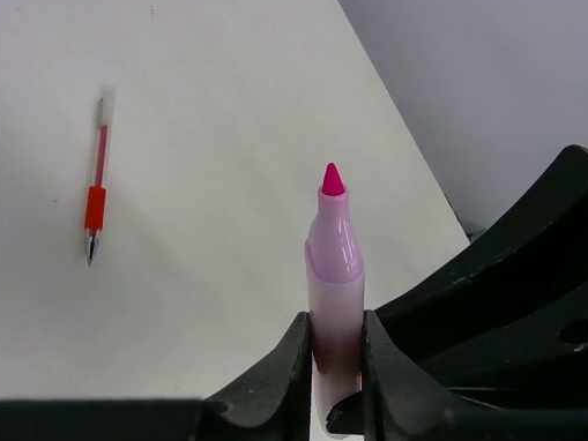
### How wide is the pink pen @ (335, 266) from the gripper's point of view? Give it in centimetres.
1.5 centimetres

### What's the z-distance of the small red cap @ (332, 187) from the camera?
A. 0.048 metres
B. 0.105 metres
B

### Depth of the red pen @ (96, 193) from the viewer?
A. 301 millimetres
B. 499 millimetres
A

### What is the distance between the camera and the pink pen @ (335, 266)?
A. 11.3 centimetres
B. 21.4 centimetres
A

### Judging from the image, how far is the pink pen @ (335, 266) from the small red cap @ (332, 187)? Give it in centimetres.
2.0 centimetres

